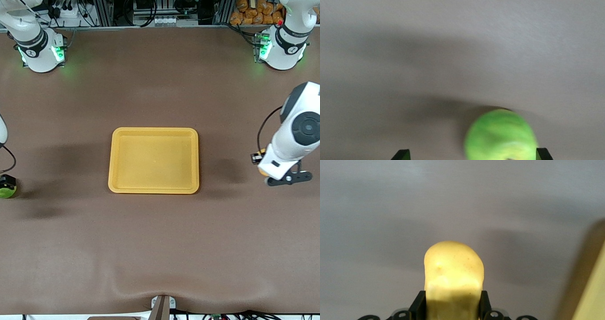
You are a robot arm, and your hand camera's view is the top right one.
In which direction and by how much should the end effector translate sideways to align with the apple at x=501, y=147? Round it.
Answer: It's 1 in right.
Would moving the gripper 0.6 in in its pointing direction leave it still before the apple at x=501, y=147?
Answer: Yes.
